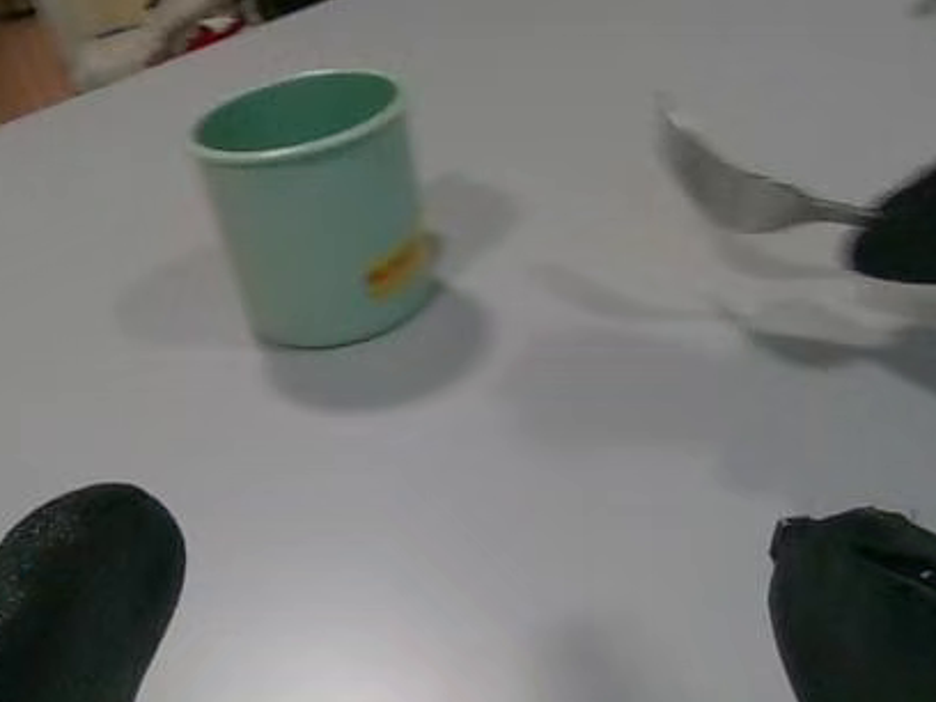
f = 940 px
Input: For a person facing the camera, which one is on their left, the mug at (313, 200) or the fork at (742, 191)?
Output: The fork.
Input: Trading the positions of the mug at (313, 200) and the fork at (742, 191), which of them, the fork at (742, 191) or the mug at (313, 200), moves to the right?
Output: The mug.
